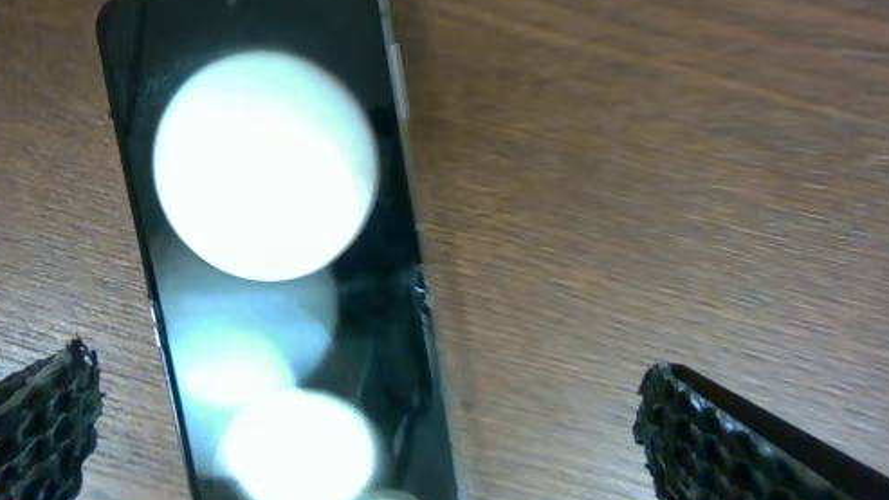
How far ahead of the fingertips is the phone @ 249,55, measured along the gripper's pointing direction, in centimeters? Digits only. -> 7.1
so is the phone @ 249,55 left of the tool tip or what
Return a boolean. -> True
